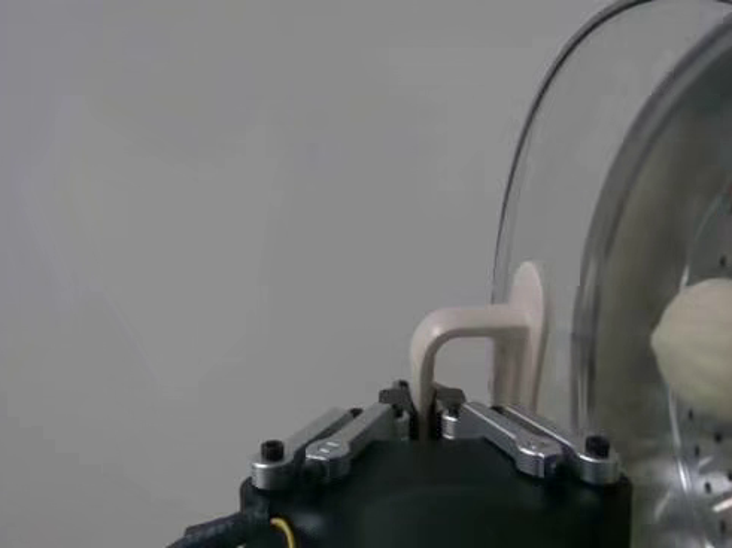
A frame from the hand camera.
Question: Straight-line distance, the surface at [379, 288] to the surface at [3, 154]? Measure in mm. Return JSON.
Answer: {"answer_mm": 442}

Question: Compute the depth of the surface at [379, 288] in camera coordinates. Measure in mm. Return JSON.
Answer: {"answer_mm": 520}

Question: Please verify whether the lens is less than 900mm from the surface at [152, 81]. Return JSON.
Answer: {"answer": true}

